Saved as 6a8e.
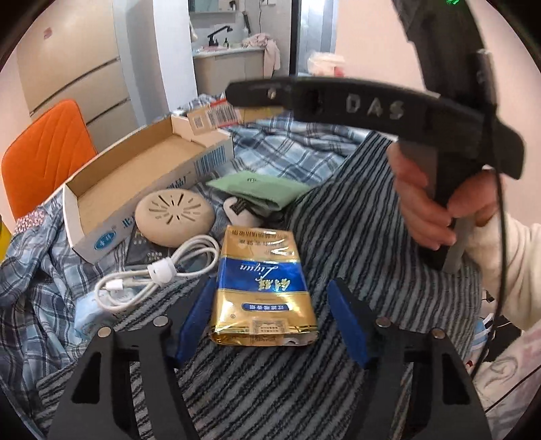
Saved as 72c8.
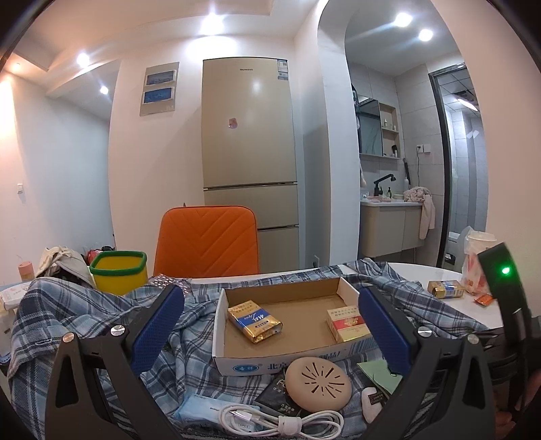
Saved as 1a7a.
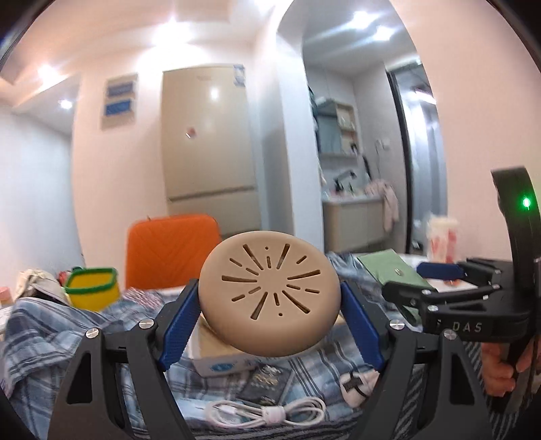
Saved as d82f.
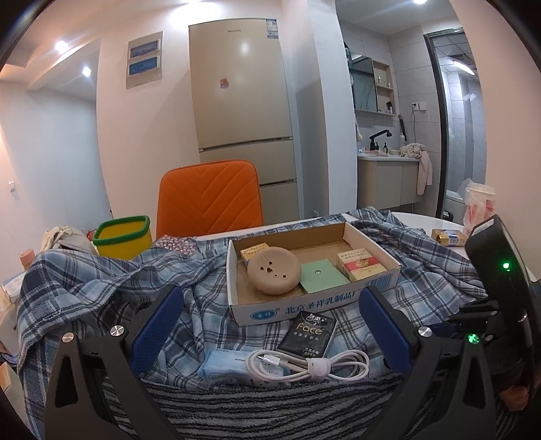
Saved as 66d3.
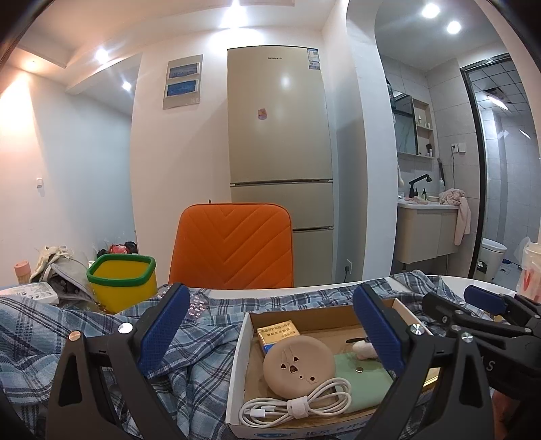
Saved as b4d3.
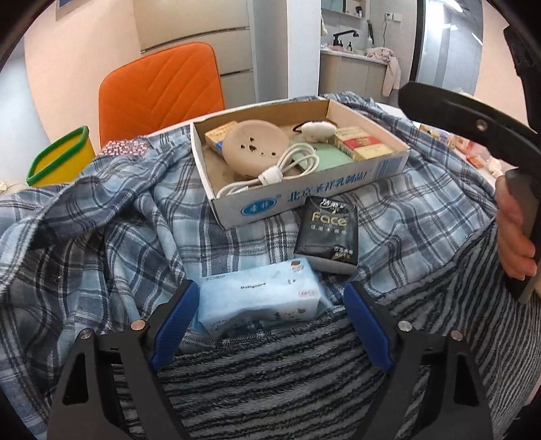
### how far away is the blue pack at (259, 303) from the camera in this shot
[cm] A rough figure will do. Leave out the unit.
10

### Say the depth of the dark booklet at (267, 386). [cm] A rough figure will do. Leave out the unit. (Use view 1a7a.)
18

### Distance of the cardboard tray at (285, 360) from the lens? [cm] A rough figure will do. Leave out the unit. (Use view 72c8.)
22

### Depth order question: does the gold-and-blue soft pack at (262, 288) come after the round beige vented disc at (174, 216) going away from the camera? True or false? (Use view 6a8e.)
false

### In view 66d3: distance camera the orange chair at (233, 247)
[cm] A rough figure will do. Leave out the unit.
52

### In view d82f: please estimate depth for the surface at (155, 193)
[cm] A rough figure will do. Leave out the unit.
149

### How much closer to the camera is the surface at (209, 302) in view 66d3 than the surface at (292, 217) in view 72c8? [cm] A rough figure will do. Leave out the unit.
83

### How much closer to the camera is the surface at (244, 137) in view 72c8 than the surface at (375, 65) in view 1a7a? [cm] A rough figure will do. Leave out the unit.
50

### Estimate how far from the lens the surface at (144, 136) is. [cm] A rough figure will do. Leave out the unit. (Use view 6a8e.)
31

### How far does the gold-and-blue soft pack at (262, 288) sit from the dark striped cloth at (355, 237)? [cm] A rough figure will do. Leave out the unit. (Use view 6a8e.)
10

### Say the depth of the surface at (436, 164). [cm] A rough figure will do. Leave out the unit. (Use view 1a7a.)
239

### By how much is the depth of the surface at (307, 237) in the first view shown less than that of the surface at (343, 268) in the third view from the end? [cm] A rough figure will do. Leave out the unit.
15

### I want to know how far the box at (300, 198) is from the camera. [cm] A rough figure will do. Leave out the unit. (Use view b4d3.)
19

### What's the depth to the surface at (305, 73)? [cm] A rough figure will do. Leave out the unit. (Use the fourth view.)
122

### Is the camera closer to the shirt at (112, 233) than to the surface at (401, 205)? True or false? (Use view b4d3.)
true

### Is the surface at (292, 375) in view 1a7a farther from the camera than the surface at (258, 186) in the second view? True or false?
false

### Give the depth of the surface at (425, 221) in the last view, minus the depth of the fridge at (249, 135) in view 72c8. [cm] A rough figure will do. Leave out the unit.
-89

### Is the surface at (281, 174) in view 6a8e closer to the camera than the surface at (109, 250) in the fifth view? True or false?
true

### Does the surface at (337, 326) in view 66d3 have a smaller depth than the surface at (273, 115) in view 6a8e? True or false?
false

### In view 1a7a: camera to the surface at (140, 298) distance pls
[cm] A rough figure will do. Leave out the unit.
39

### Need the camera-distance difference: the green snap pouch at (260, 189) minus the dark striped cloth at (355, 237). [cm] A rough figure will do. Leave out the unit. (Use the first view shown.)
4

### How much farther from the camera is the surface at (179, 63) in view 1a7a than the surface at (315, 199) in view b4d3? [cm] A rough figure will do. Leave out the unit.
112

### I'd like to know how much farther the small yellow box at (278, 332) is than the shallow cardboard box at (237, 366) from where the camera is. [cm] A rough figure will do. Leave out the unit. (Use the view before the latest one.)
8

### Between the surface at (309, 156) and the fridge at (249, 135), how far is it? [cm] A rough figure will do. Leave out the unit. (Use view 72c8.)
67

